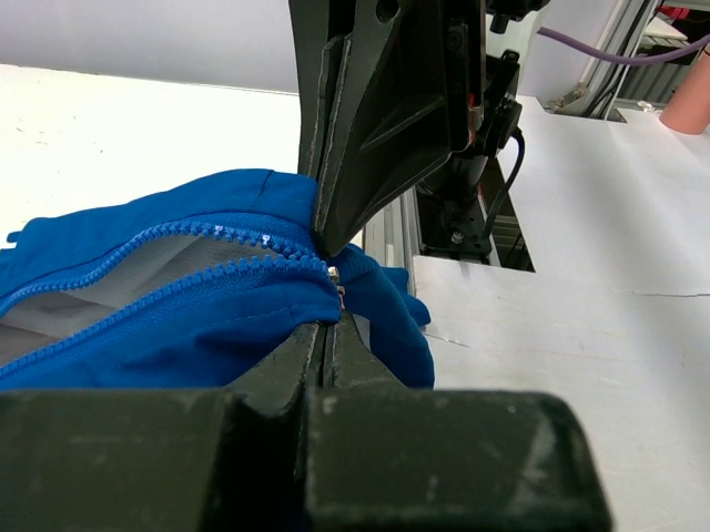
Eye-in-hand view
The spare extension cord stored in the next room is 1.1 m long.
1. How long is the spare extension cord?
The spare extension cord is 1.1 m long.
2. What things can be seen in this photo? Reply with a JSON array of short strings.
["blue fabric item with an open zipper", "black gripper fingers", "second black robot gripper", "white table surface", "purple cable", "black cable", "orange-pink rounded object"]
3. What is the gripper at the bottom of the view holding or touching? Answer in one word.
Zipper
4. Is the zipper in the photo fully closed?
No, it's partly open.
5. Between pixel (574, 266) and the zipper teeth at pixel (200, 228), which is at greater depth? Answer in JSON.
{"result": "pixel (574, 266)"}
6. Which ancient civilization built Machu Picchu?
Machu Picchu was built by the Inca.
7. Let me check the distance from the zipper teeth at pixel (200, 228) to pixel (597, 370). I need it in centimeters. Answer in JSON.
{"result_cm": 34.0}
